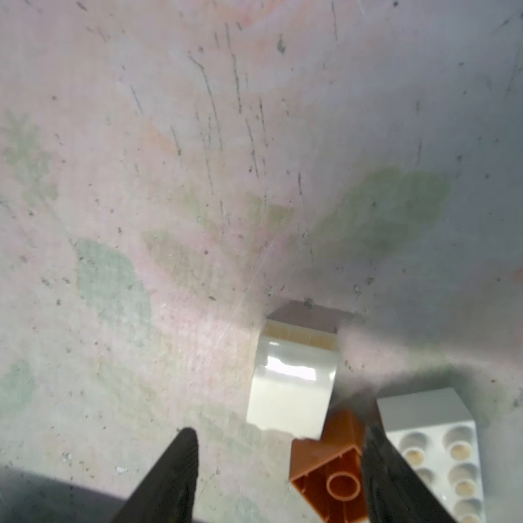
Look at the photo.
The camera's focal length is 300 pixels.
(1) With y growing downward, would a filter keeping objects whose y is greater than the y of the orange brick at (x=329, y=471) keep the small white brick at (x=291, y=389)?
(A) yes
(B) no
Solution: (B)
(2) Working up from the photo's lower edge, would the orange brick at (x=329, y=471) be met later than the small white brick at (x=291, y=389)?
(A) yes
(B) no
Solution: (B)
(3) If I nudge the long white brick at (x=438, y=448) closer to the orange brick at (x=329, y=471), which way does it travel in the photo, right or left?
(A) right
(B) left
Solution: (B)
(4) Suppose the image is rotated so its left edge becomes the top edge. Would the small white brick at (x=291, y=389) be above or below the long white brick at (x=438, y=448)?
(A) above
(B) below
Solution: (A)
